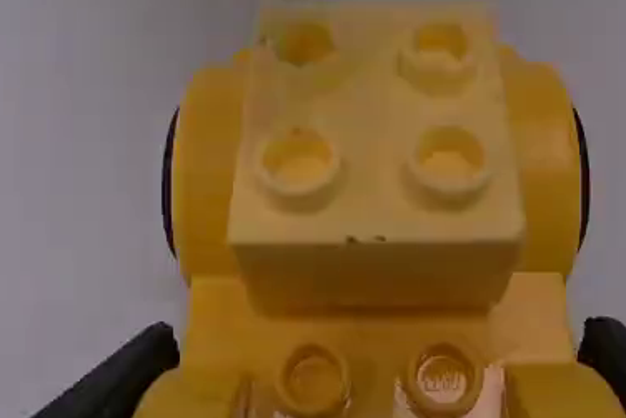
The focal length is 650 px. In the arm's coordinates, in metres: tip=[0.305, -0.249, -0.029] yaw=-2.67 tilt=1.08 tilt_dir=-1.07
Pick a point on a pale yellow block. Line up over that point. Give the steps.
Pale yellow block: pixel (378, 190)
Spot straight below the gripper: (383, 357)
Offset right in the picture ≈ 0.000 m
Offset up in the picture ≈ 0.009 m
Picture right, in the arm's axes = (cos(yaw), sin(yaw)) = (cos(-2.67), sin(-2.67)) = (-0.891, -0.454)
Picture up, in the arm's axes = (-sin(yaw), cos(yaw)) = (0.454, -0.891)
Move = offset right · picture right + offset up · picture up = 0.000 · (-0.891, -0.454) + 0.009 · (0.454, -0.891) = (0.004, -0.008) m
New position = tip + move = (0.305, -0.249) + (0.004, -0.008) = (0.309, -0.257) m
Length of the move = √(0.004² + (-0.008)²) = 0.009 m
Lined up before the move (within 0.02 m)? 0.009 < 0.02, so yes
